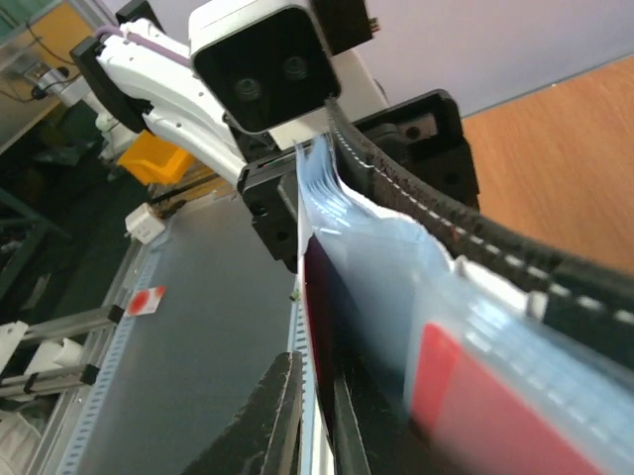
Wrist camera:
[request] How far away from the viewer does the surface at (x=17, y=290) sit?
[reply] 302.7 cm
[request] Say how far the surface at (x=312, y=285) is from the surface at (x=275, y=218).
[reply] 9.1 cm
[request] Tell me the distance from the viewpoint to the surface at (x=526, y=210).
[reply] 45.5 cm
